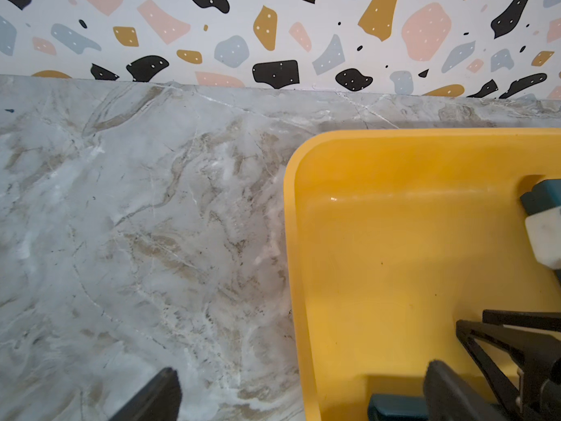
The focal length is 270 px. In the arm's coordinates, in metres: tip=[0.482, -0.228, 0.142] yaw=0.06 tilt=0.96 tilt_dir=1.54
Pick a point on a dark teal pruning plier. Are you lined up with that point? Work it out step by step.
Dark teal pruning plier: at (397, 410)
Where the gripper would land if lowered vertically: (276, 379)
Error right in the picture ≈ 0.079 m
Error up in the picture ≈ -0.018 m
Picture right, in the arm's axes = (cos(yaw), sin(yaw)) = (cos(0.06), sin(0.06)) = (0.998, 0.060)
Picture up, in the arm's axes = (-sin(yaw), cos(yaw)) = (-0.060, 0.998)
Move = error right · picture right + error up · picture up = 0.079 · (0.998, 0.060) + (-0.018) · (-0.060, 0.998) = (0.080, -0.013) m
New position = tip + move = (0.482, -0.228) + (0.080, -0.013) = (0.562, -0.241) m
Distance to move = √(0.080² + (-0.013)²) = 0.081 m
Lined up (within 0.02 m)? 0.081 ≥ 0.02, so no
